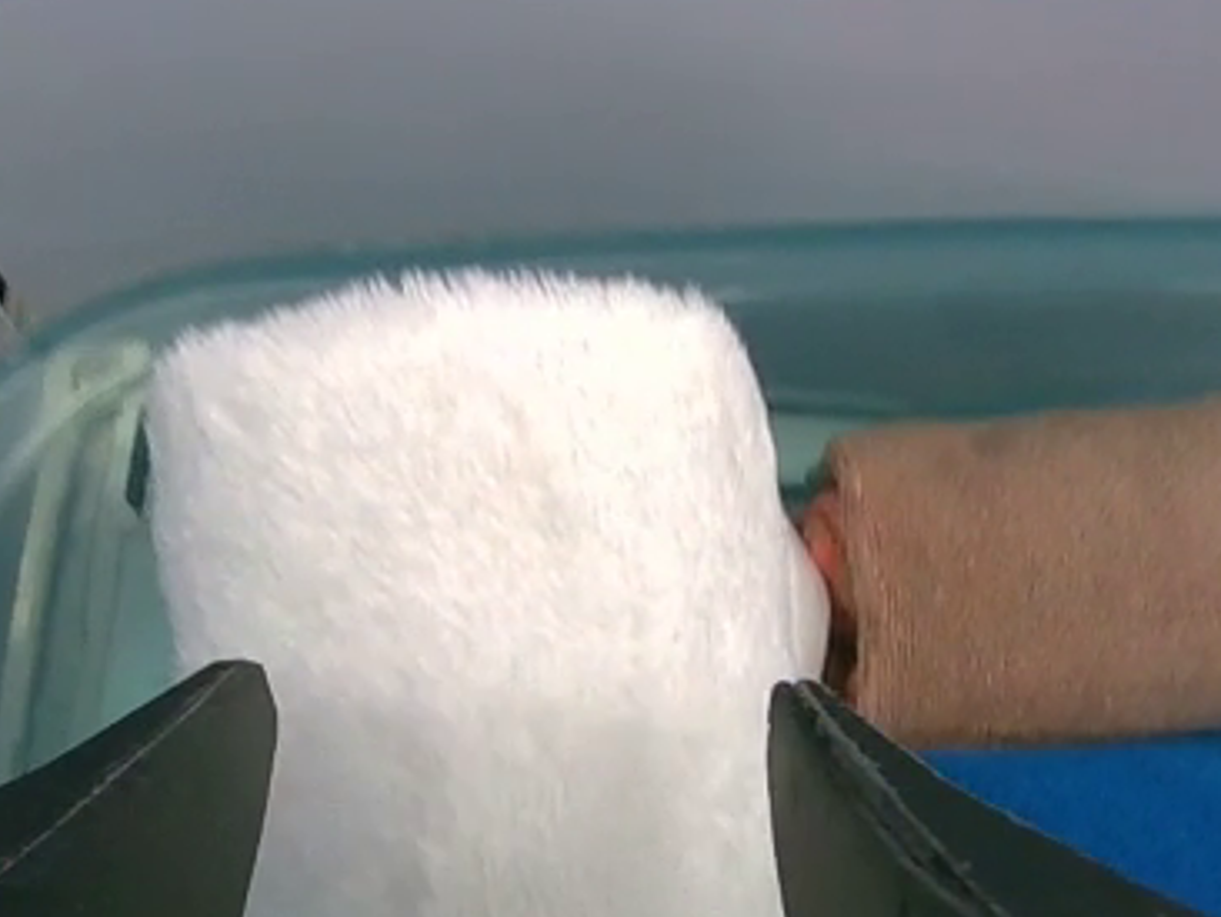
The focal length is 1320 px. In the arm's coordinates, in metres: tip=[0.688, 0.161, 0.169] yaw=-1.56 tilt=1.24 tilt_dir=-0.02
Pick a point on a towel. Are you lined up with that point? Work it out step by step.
Towel: pixel (472, 505)
Going straight down, the gripper lands at: (496, 771)
Gap right in the picture ≈ -0.006 m
Gap up in the picture ≈ 0.039 m
Picture right, in the arm's axes = (cos(yaw), sin(yaw)) = (cos(-1.56), sin(-1.56)) = (0.011, -1.000)
Picture up, in the arm's axes = (-sin(yaw), cos(yaw)) = (1.000, 0.011)
Move = gap right × picture right + gap up × picture up = -0.006 × (0.011, -1.000) + 0.039 × (1.000, 0.011) = (0.039, 0.006) m
Target = tip + move = (0.688, 0.161) + (0.039, 0.006) = (0.727, 0.167) m
Distance to move = √(0.039² + 0.006²) = 0.039 m
Lined up (within 0.02 m)? 0.039 ≥ 0.02, so no
